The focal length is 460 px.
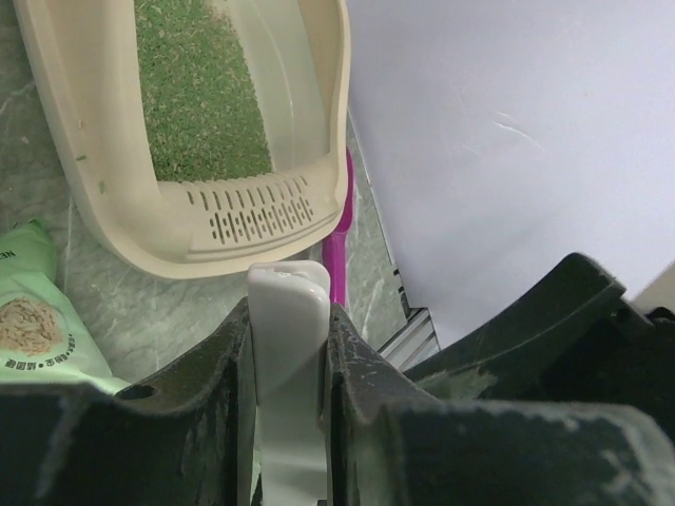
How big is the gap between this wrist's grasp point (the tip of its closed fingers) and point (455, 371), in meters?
0.06

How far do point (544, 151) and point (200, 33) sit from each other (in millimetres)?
439

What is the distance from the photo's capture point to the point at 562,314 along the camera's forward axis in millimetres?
165

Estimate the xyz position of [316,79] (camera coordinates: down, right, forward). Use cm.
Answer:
(-18.3, -2.2, 48.0)

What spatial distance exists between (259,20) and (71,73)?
0.938ft

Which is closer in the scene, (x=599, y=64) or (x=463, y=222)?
(x=599, y=64)

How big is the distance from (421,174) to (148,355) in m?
0.48

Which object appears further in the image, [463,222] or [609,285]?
[463,222]

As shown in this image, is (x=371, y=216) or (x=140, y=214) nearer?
(x=140, y=214)

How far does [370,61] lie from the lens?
68.8cm

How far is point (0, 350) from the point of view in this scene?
0.734 ft

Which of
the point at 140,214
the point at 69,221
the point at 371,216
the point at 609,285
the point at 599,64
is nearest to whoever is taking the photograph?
the point at 609,285

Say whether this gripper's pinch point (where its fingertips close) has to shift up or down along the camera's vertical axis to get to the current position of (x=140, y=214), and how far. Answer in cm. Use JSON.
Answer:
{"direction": "up", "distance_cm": 4.4}

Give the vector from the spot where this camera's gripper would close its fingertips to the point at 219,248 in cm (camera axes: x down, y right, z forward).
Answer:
(-2.2, -7.6, 19.5)

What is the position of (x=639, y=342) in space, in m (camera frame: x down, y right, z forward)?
(0.030, 0.102, 0.158)

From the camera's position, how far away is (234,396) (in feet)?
0.30

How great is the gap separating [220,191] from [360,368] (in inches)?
11.76

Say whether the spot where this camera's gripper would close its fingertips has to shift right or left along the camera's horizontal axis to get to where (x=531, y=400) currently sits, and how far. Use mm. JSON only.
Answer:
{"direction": "right", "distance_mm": 88}

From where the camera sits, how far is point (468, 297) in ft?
2.37

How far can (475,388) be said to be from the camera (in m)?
0.17

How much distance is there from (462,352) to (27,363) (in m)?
0.22

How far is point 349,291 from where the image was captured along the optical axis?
617mm

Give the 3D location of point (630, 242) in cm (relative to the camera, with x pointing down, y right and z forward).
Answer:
(-1.2, 36.1, 57.6)

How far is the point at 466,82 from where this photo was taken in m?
0.62

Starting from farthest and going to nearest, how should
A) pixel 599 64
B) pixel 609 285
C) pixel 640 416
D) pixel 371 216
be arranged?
1. pixel 371 216
2. pixel 599 64
3. pixel 609 285
4. pixel 640 416

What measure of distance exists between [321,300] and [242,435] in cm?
3.5

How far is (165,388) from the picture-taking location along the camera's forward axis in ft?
0.25
